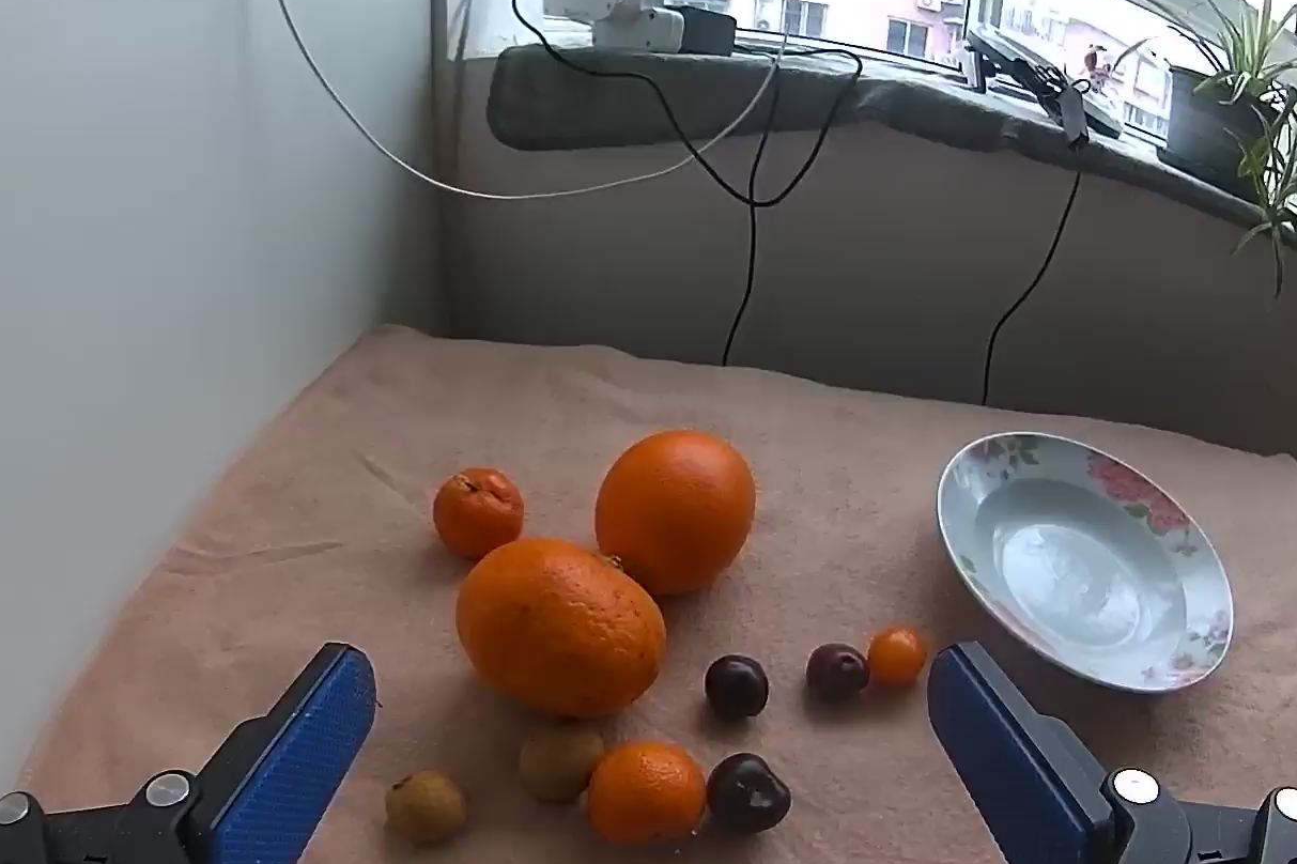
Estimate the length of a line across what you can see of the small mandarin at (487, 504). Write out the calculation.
True size ~ 4.3 cm
Edge pixels: (436, 534), (517, 488)
Size in pixels = sqrt((517 - 436)**2 + (534 - 488)**2) = 93 px
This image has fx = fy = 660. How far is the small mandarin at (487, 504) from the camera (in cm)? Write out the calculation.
Distance = focal length * true size / size in pixels = 660 * 4.3 / 93 = 30.5 cm
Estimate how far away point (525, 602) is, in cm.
19.8
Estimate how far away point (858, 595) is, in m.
0.285
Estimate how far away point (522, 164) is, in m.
0.508
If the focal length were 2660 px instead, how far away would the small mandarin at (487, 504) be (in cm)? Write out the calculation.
Distance = focal length * true size / size in pixels = 2660 * 4.3 / 93 = 123.0 cm
